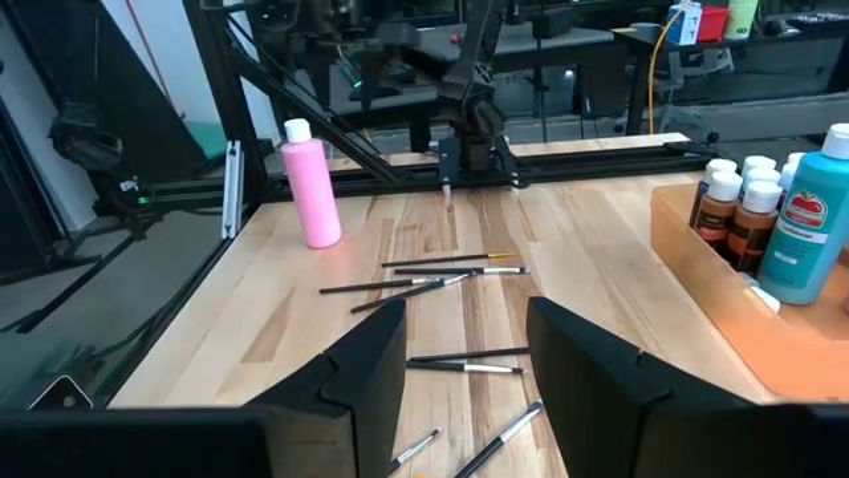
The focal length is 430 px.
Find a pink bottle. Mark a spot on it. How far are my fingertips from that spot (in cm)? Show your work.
Where the fingertips would meet: pixel (474, 311), depth ≈ 10.9 cm
Pink bottle: pixel (305, 159), depth ≈ 50.6 cm
Ahead = object depth - fingertip depth = 50.6 - 10.9 = 39.7 cm
Right of the fingertips ≈ -16.1 cm
Down from the fingertips ≈ -11.1 cm
Total distance = √(ahead² + right² + down²) = √(39.7² + (-16.1)² + (-11.1)²) = 44.3 cm
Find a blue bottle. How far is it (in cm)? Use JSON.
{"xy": [812, 227], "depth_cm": 36.8}
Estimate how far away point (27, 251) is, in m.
2.23
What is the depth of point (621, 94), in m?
3.25
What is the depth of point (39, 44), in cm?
202.4
